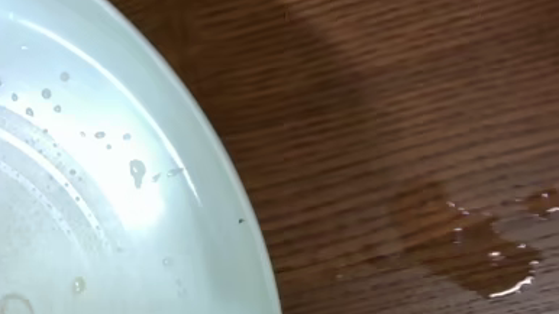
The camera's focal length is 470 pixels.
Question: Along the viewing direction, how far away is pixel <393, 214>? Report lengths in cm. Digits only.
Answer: 12.9

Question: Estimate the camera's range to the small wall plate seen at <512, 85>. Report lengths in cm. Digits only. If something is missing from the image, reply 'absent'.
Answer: absent

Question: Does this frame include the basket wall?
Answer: No.

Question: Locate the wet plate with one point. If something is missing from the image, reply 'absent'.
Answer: <10, 219>

